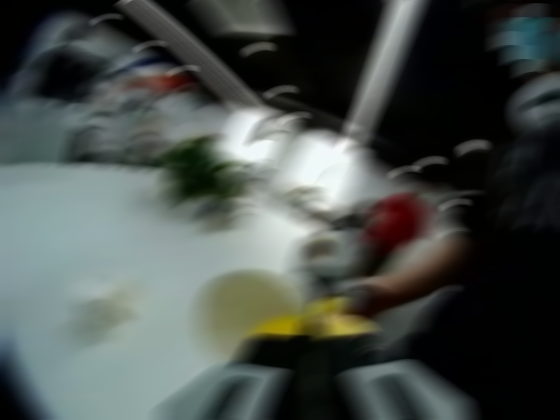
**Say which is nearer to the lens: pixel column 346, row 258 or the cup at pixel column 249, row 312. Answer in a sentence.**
In this photo, of pixel column 346, row 258 and the cup at pixel column 249, row 312, the one closer to the camera is the cup at pixel column 249, row 312.

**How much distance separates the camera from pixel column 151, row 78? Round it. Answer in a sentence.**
Measured from the camera, pixel column 151, row 78 is 3.7 metres away.

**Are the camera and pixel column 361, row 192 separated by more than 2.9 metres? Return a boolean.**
true

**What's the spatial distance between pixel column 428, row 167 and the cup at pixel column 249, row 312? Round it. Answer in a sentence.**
The actual distance between pixel column 428, row 167 and the cup at pixel column 249, row 312 is close to 5.2 metres.

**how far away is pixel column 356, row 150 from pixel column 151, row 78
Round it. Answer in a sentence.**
The vector from pixel column 151, row 78 to pixel column 356, row 150 has a length of 5.5 metres.

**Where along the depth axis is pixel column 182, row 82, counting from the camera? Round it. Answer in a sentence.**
Relative to the camera, pixel column 182, row 82 sits at a depth of 4.5 metres.

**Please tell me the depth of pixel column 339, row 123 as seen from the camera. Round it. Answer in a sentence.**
The camera is separated from pixel column 339, row 123 by 4.6 metres.

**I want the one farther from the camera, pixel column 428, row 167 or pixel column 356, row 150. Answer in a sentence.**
Of pixel column 428, row 167 and pixel column 356, row 150, the one farther from the camera is pixel column 356, row 150.

